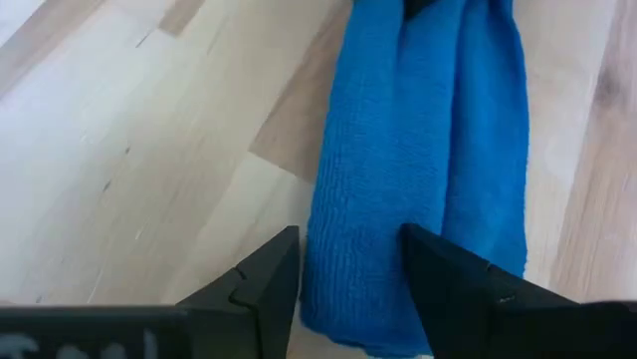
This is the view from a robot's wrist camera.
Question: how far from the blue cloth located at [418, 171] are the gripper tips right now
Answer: 32 millimetres

